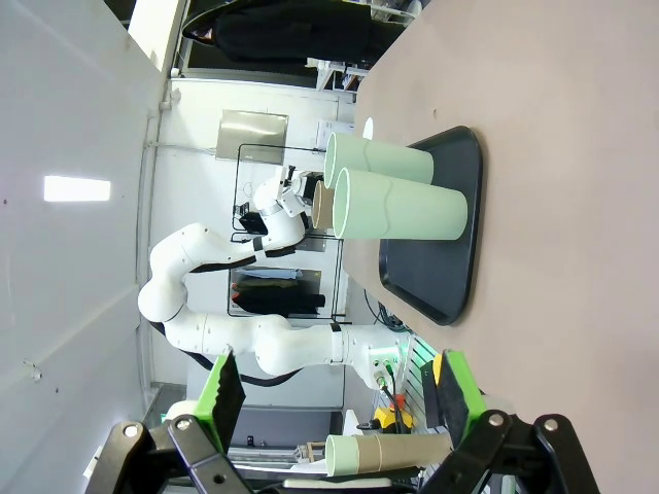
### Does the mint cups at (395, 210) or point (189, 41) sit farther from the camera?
Point (189, 41).

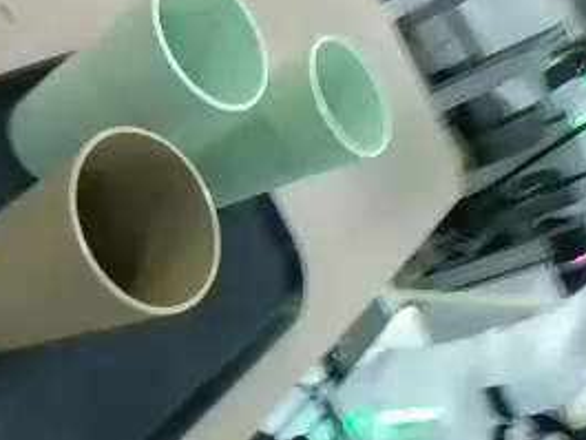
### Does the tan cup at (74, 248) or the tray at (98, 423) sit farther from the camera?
The tray.

